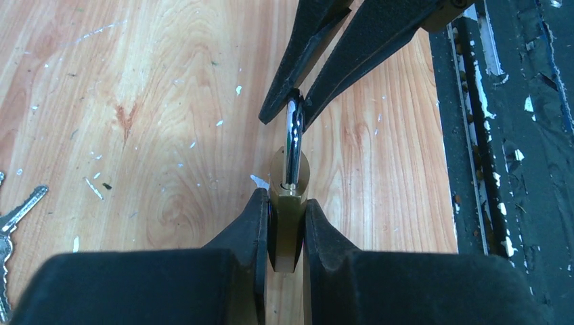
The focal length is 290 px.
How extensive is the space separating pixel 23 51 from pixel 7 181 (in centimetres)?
8.5

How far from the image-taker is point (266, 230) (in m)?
0.09

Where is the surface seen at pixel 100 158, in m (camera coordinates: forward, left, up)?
(0.165, 0.110, 0.004)

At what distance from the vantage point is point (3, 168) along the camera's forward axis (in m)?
0.16

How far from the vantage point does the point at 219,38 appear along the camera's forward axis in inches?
7.89

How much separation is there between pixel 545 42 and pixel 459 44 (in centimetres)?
6.5

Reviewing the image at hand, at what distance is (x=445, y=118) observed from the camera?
221mm

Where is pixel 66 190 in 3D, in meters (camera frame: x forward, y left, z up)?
(0.158, 0.123, -0.014)

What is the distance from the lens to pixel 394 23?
3.27 inches

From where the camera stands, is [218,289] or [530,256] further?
[530,256]

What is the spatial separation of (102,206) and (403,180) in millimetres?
174

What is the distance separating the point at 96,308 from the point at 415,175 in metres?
0.18

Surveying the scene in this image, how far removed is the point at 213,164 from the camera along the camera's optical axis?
171 millimetres

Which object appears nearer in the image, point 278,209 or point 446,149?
point 278,209

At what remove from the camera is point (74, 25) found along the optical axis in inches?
7.54

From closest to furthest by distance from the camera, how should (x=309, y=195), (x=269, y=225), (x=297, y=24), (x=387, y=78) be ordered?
(x=297, y=24), (x=269, y=225), (x=309, y=195), (x=387, y=78)

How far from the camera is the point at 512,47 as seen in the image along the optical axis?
226 mm

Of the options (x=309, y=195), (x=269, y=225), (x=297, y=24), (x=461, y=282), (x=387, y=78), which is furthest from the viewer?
(x=387, y=78)

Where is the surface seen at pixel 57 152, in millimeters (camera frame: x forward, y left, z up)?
(164, 133, 7)

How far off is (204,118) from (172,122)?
0.02 meters

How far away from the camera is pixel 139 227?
156 millimetres

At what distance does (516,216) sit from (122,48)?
274 millimetres

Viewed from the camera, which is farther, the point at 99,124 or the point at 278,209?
the point at 99,124
